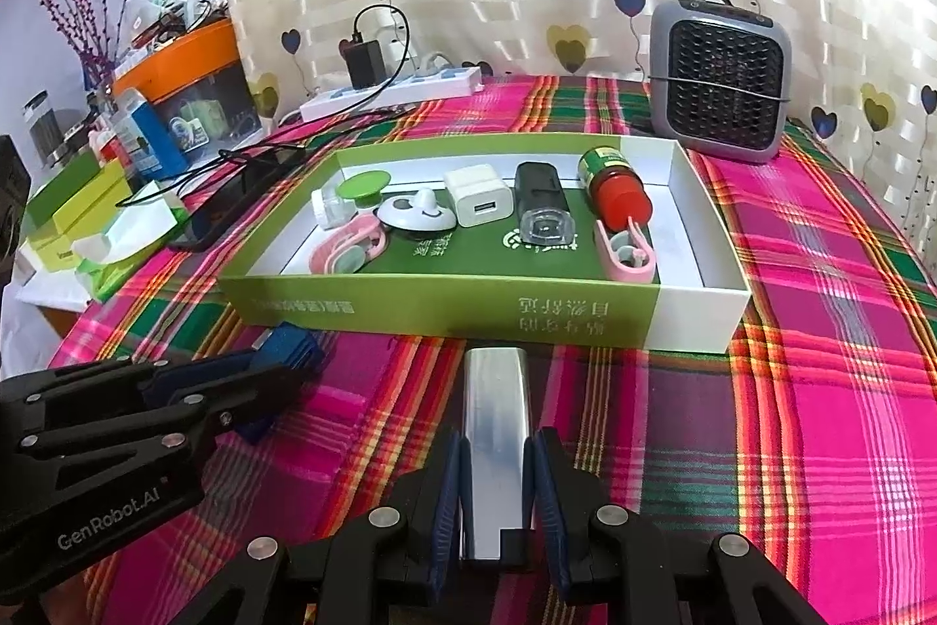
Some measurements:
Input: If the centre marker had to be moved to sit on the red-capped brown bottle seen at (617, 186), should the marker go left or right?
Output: right
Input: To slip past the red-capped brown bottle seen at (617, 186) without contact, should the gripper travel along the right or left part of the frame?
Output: left
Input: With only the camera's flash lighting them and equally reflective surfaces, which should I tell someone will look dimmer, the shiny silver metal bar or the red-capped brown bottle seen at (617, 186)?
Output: the red-capped brown bottle
